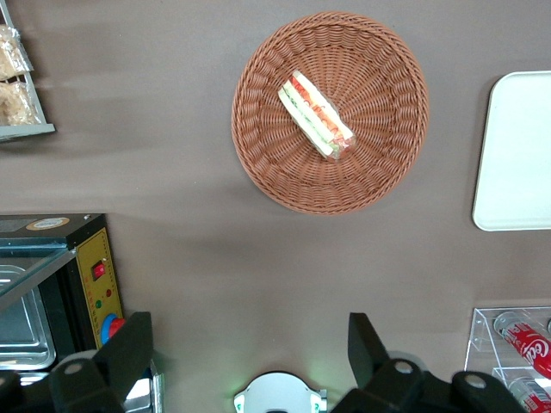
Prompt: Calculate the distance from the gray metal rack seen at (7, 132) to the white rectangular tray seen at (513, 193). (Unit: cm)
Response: About 81.1 cm

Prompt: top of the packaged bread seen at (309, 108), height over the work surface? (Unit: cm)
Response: About 12.9 cm

